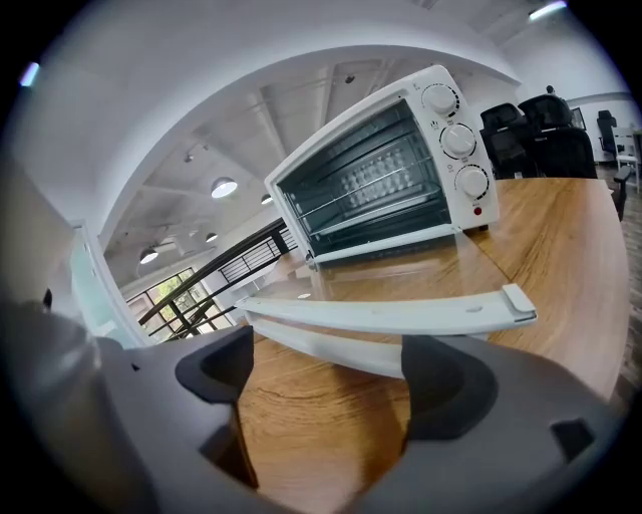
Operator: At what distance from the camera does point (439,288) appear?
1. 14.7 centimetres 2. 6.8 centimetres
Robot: 1.
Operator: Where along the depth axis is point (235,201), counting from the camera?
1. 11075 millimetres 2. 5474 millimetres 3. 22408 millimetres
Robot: 2.
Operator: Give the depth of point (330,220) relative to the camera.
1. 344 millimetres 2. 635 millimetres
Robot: 1.
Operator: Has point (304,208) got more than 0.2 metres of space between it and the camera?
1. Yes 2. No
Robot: 1.
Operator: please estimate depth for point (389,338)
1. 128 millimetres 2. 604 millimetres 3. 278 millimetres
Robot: 1.
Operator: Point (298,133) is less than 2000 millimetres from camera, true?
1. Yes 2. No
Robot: 2.
